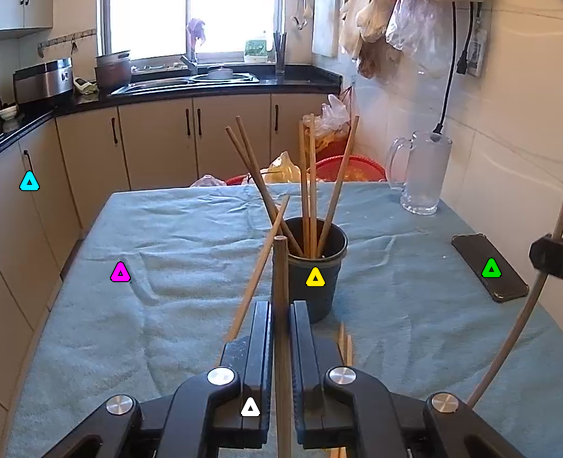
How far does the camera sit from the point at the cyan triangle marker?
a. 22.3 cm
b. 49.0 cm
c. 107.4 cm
c
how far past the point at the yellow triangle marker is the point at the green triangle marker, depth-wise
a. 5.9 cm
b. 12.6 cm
b
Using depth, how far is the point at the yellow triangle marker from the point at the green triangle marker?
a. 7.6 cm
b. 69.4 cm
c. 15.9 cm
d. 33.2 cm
d
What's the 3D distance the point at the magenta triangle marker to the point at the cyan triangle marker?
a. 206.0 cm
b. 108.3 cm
b
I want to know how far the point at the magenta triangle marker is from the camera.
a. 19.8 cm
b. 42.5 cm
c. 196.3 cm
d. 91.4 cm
b
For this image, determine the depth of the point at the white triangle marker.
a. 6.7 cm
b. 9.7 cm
a
